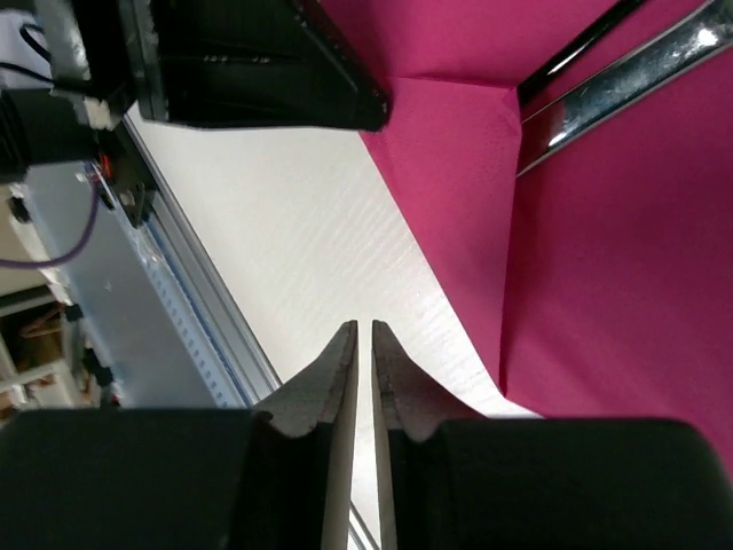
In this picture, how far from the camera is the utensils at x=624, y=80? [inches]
Roughly 4.7 in.
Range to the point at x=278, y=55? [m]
About 0.152 m from the camera.
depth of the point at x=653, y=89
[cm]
Roughly 11.5 cm.
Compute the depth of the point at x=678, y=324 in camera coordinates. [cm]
12.8 cm, roughly.
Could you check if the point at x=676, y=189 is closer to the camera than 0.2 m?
Yes
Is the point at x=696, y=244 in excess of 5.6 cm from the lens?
Yes
